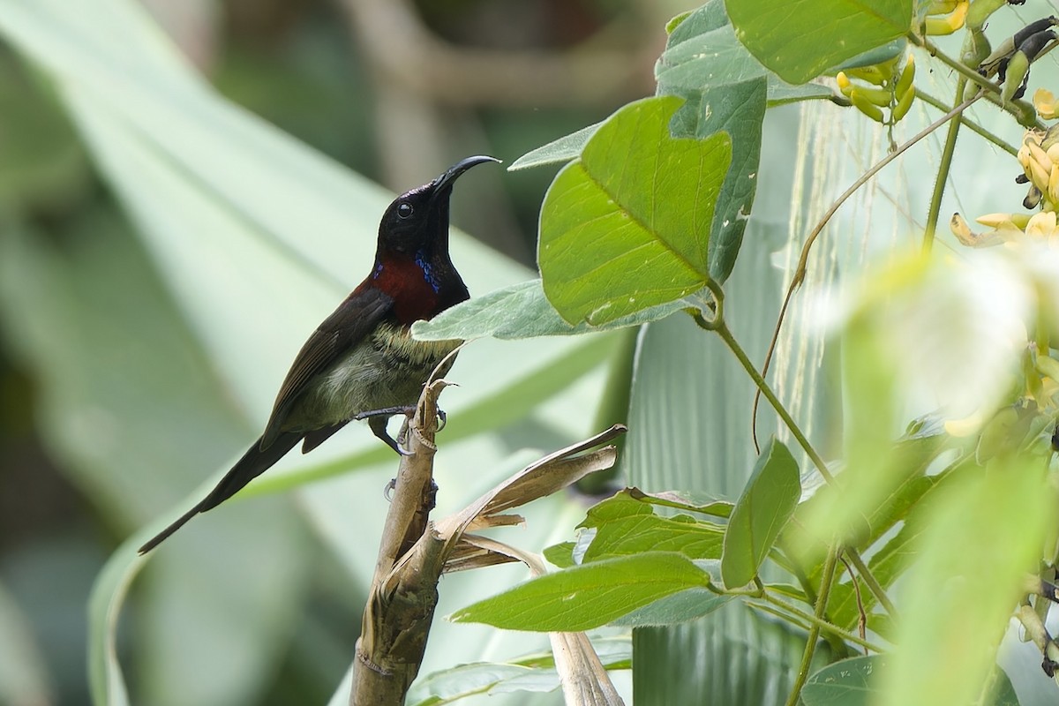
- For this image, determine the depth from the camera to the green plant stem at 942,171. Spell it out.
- eighteen inches
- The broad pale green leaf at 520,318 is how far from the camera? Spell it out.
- eighteen inches
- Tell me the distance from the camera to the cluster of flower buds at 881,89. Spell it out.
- nineteen inches
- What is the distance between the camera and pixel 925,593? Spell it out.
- fourteen inches
